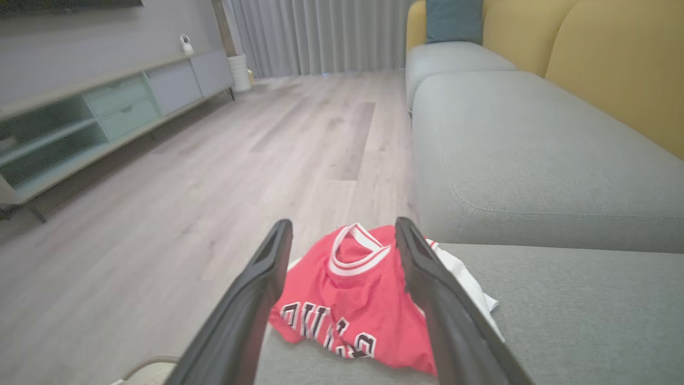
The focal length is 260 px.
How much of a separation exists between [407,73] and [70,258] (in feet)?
6.98

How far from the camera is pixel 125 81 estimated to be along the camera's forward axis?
62.23 inches

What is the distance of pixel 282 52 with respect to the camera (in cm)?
333.1

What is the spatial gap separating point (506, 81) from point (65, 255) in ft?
6.34

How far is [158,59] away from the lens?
210.7cm

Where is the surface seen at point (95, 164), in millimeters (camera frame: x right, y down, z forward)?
(-1692, -273, 1724)

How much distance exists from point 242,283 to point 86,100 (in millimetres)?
1992

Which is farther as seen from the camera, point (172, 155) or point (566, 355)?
point (172, 155)

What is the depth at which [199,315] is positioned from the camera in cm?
74.5

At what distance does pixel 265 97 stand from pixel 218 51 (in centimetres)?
57.1

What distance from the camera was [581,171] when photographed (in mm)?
505

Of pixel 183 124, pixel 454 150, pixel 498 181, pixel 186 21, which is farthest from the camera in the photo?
pixel 186 21

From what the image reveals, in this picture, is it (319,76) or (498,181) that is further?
(319,76)

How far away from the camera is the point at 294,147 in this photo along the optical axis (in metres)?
1.61

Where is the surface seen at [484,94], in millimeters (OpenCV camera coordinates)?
(515, -398, 923)

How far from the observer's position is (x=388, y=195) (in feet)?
3.67

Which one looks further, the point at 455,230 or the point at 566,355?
the point at 455,230

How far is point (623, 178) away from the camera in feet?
1.57

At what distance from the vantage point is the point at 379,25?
2984 mm

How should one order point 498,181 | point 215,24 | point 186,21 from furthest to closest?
point 215,24
point 186,21
point 498,181

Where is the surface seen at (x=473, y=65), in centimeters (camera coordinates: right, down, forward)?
(69.6, -73.7, 135.1)

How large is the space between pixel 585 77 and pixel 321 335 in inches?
51.13

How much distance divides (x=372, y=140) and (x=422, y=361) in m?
1.44
